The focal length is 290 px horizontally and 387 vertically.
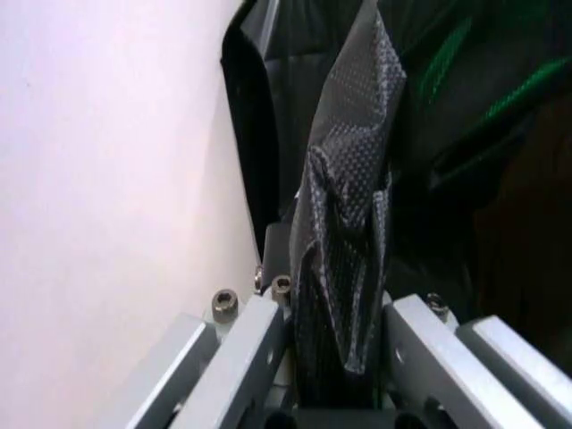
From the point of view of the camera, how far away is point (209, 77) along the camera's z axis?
32.6 cm

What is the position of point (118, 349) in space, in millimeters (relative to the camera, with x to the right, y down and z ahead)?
(-168, 99, 291)

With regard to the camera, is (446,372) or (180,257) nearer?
(446,372)

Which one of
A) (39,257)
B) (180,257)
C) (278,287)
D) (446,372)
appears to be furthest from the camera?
(180,257)

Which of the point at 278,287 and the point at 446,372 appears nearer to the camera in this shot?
the point at 446,372

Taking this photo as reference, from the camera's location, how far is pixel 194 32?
0.31 meters

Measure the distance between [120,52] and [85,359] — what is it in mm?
220

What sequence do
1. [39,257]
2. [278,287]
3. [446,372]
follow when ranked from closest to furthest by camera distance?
[446,372] < [278,287] < [39,257]

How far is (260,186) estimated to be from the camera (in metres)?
0.36

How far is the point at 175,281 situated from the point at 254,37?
8.37 inches

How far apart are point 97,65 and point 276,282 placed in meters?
0.26

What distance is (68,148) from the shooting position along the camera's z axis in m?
0.25

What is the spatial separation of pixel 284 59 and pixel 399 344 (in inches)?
12.07

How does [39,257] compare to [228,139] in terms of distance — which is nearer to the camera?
[39,257]

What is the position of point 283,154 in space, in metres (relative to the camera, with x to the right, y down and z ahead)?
(-0.002, -0.054, 0.329)

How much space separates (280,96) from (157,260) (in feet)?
0.61

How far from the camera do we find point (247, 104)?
34.4 cm

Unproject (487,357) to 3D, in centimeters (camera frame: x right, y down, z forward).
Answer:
(5.1, 2.6, 7.2)

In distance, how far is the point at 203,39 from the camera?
318mm

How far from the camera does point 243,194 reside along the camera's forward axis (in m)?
0.37

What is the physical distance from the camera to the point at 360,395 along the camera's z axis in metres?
0.08

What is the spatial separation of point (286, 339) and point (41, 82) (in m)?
0.27

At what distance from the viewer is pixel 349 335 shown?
0.08 meters
